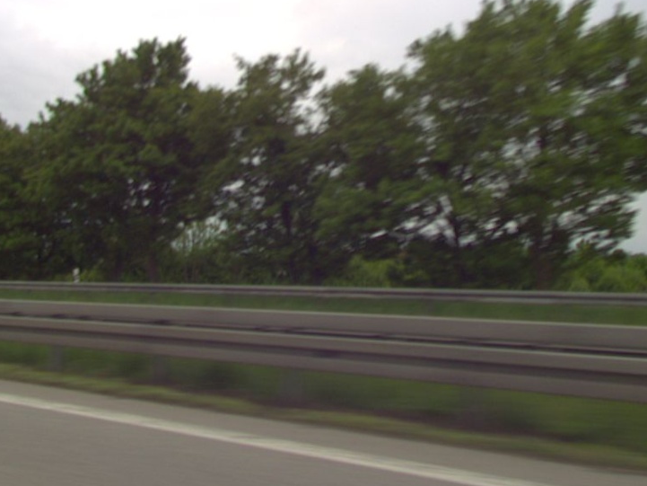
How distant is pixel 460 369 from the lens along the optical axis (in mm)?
7437

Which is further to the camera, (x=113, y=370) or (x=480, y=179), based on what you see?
(x=480, y=179)

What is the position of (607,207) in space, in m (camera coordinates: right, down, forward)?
(10.31, -1.24, 33.32)

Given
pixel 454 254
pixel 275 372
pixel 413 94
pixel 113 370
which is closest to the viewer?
pixel 275 372

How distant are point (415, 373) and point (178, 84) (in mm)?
35001

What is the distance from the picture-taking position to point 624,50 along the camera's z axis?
30956 mm

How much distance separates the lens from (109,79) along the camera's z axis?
40189mm

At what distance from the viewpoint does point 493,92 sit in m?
27.4

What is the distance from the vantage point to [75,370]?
37.5ft

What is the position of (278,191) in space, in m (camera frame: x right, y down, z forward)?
(-1.82, -1.97, 35.74)

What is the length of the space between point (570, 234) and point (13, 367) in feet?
77.1

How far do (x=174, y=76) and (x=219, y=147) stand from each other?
20.6 feet

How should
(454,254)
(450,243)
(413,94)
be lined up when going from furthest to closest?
(450,243)
(454,254)
(413,94)

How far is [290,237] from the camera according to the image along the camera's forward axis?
126 feet

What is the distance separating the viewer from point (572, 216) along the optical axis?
99.6 feet

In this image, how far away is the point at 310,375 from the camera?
33.7ft

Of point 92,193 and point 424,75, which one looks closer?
point 424,75

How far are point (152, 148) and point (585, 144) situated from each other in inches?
690

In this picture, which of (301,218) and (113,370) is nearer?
(113,370)

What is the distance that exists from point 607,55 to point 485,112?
402cm

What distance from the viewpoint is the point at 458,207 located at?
28605 mm

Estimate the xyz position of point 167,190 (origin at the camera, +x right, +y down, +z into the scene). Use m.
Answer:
(-7.81, -2.51, 44.17)

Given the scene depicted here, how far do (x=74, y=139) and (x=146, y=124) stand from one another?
13.9ft
